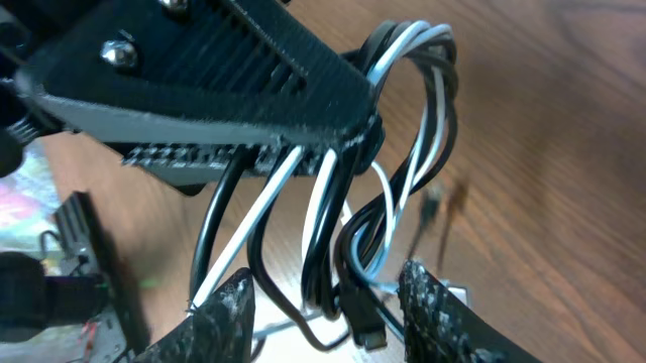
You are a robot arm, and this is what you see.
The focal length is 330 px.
1. what's the real distance the spot at (x=606, y=132) to the spot at (x=622, y=116)
(in inches)
Straight-line distance, the spot at (x=606, y=132) to the spot at (x=622, y=116): 0.8 in.
2. is the camera less than 20 in away from the spot at (x=611, y=84)
yes
3. Please tell me the depth of the spot at (x=346, y=35) as seen from the camera. (in inches)
Judging by eye, the spot at (x=346, y=35) is 17.6 in from the camera.
